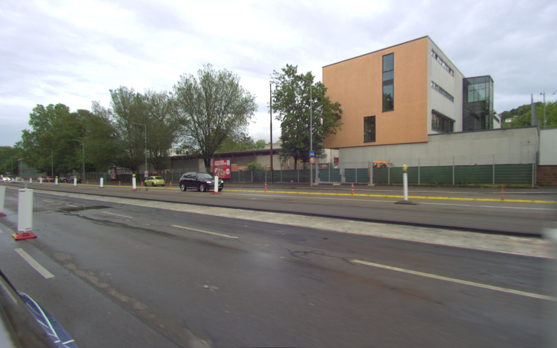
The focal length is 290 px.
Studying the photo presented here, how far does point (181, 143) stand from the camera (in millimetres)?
43082

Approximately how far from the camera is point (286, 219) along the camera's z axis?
9739mm

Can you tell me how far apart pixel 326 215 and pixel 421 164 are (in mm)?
23214

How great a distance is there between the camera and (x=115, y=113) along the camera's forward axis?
61469 millimetres

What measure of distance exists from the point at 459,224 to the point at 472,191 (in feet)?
52.2

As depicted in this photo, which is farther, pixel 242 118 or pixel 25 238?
pixel 242 118

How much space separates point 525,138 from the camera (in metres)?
23.5

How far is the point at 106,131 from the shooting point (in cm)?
5566

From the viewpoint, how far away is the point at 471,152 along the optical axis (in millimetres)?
26013

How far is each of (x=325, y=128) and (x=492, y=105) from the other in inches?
1064

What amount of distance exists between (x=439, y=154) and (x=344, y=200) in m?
18.1

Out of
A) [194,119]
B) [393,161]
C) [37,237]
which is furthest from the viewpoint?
[194,119]

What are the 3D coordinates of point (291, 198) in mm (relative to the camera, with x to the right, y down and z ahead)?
(1013, 1420, 16796)

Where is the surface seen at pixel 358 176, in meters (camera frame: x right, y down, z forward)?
(8.07, 0.35, 27.82)

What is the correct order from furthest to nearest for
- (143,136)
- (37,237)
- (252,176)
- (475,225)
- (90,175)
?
1. (90,175)
2. (143,136)
3. (252,176)
4. (37,237)
5. (475,225)

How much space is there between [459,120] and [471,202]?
3255 cm

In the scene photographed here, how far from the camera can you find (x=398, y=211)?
386 inches

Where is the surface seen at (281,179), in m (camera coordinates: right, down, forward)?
(0.82, 0.73, 34.14)

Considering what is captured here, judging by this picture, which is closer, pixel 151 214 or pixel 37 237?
pixel 37 237

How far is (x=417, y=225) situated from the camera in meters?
7.81

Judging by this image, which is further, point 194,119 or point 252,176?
point 194,119

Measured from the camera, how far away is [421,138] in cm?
2873

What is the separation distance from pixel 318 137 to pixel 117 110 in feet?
142
